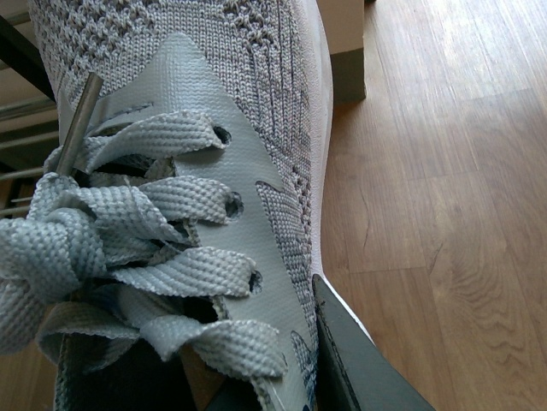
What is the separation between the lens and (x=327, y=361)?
69mm

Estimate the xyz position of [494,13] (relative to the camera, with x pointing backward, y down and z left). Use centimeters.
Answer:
(-60.1, -34.9, -39.3)

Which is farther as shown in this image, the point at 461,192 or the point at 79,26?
the point at 461,192

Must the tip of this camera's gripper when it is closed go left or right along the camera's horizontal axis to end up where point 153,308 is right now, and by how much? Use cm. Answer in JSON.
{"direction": "left", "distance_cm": 3.1}

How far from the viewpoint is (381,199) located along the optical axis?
0.54 meters

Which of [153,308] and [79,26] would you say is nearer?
[153,308]

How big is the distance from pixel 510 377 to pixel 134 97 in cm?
52.5

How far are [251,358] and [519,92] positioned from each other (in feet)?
2.15

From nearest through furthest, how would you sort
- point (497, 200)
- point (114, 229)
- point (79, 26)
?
1. point (114, 229)
2. point (79, 26)
3. point (497, 200)

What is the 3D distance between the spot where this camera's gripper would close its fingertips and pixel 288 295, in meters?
0.03

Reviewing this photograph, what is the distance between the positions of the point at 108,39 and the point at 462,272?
51.2cm

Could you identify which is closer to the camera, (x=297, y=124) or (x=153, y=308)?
(x=153, y=308)

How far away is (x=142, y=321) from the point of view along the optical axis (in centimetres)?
6.5

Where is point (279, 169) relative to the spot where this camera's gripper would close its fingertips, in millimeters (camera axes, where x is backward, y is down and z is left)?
(20, -32, 7)

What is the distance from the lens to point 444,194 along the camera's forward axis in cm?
51.5

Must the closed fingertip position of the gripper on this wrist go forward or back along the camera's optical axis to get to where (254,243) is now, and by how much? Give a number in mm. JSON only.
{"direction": "back", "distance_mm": 32}

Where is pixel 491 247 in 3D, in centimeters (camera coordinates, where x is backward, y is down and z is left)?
(-47.4, 5.3, -30.5)

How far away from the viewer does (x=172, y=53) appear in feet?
0.26

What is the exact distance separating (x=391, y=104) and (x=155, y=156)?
0.59m

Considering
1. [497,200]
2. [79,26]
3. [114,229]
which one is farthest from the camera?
[497,200]

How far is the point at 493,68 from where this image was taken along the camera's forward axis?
56.0 centimetres

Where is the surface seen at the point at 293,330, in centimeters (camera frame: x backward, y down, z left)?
(-7.1, 2.5, -0.4)

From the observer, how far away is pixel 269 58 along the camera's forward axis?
0.284ft

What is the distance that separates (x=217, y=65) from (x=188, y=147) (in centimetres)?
2.6

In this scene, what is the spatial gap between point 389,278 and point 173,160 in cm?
47.9

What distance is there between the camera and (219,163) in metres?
0.07

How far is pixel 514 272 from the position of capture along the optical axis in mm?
454
